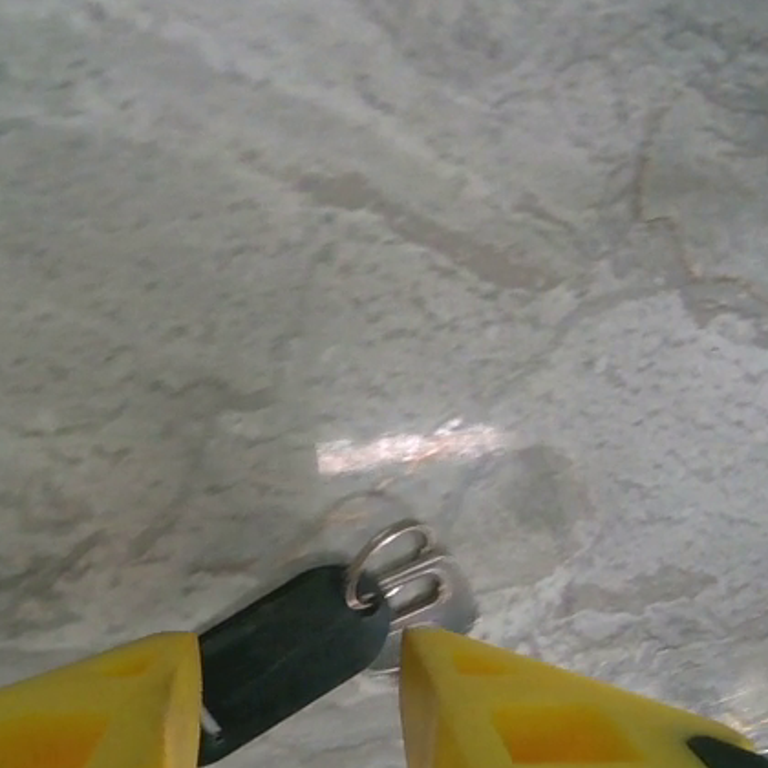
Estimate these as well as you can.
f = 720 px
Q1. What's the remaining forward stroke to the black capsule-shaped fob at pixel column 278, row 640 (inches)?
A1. 0.8 inches

